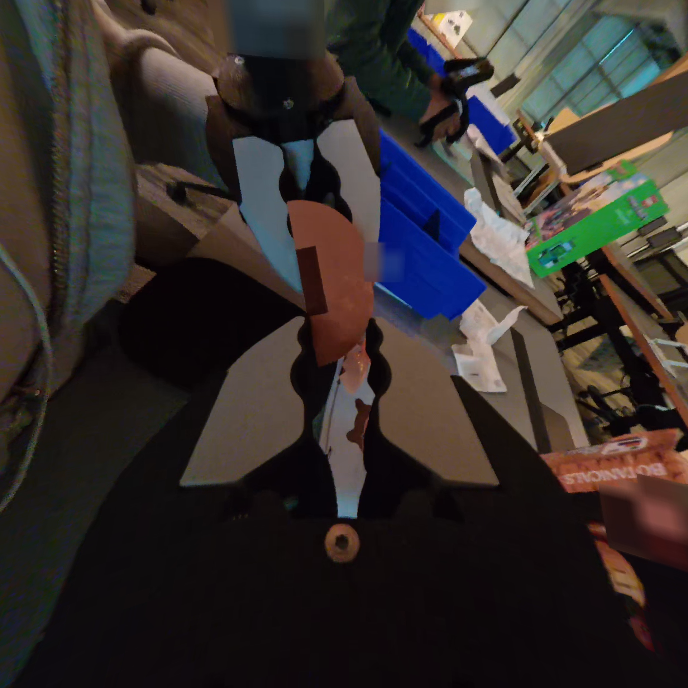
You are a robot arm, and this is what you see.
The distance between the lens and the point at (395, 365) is 9.6 centimeters.
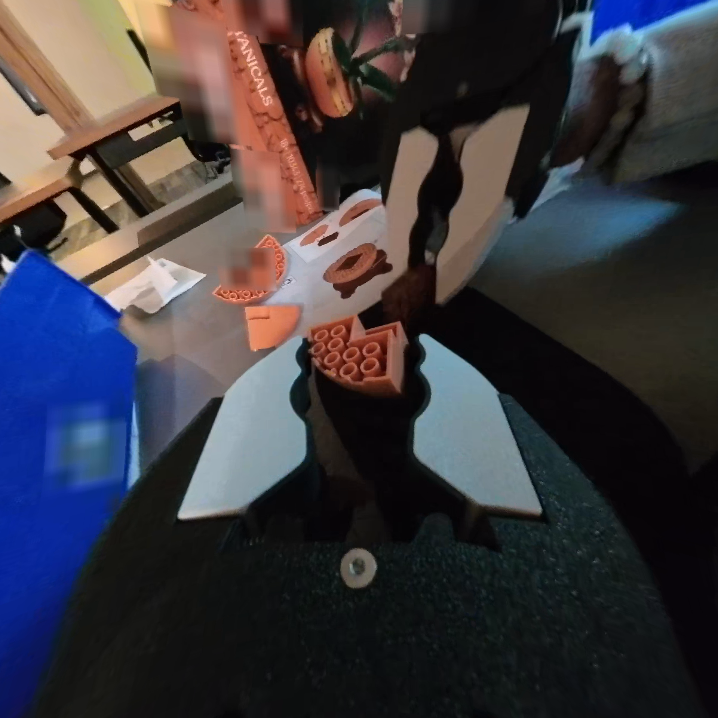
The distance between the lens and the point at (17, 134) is 339.3 centimeters.
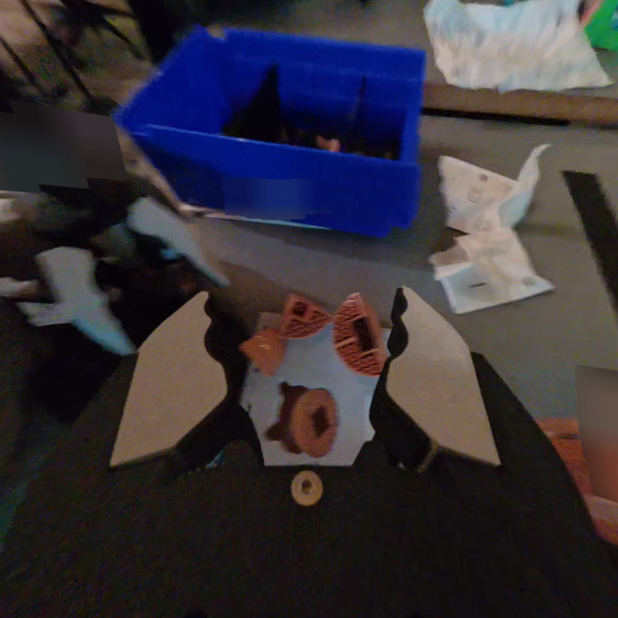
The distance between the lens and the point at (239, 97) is 37.5 centimeters.
